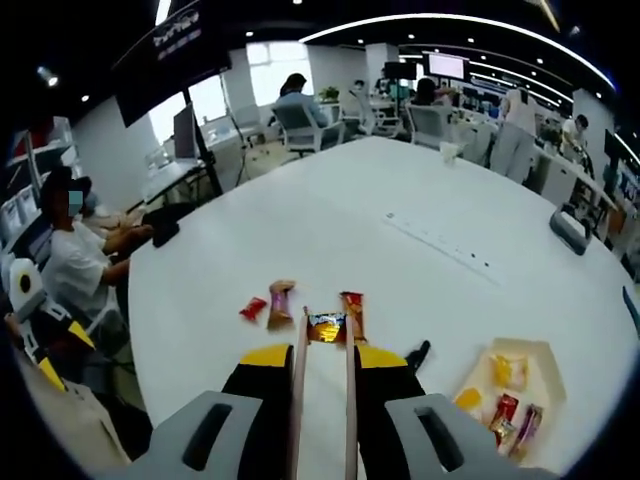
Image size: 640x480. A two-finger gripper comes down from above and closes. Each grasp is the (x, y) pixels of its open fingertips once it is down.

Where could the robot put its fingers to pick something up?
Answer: [[266, 304], [295, 302]]

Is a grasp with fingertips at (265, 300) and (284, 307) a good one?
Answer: No

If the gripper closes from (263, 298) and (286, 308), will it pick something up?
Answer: No

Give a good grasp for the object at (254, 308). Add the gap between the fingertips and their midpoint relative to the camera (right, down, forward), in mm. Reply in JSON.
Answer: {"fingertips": [[244, 304], [265, 314]], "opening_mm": 44, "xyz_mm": [-104, 94, 300]}

